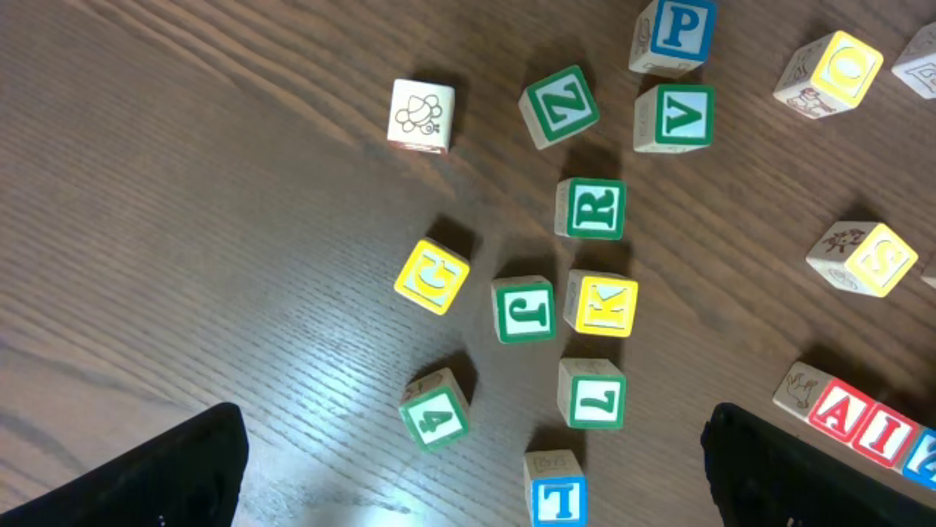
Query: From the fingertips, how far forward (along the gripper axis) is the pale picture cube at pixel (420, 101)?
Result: approximately 176 millimeters
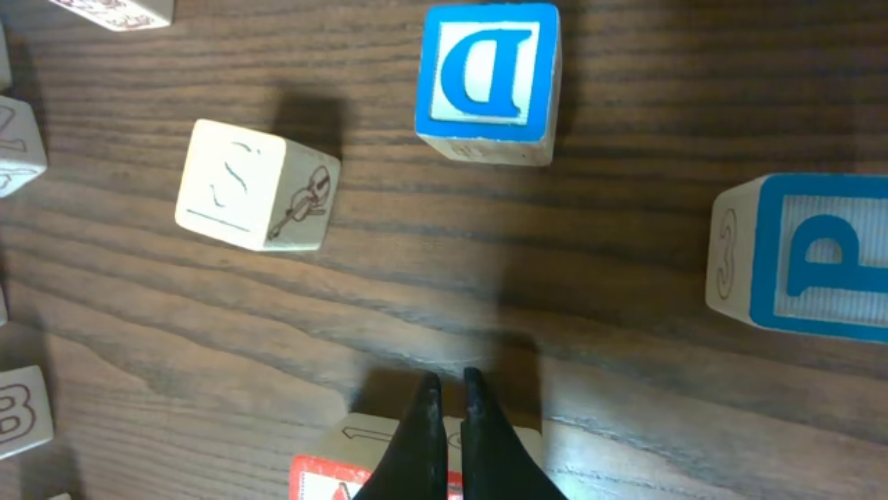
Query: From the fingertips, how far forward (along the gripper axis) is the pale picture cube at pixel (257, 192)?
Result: approximately 39 millimeters
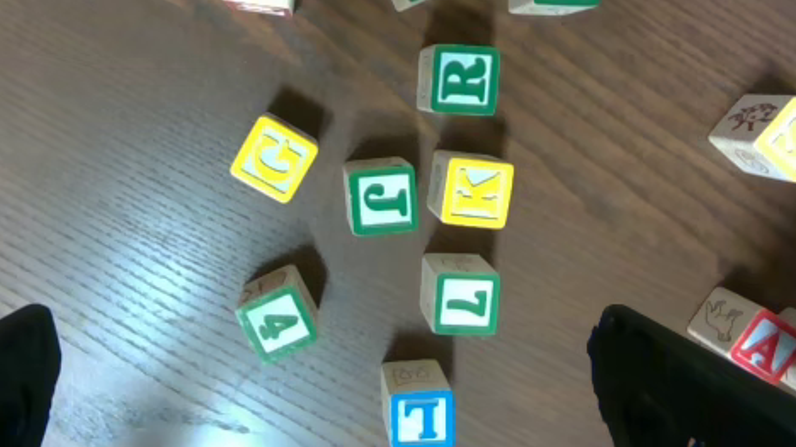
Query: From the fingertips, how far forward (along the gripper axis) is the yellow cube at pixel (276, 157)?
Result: approximately 147 millimeters
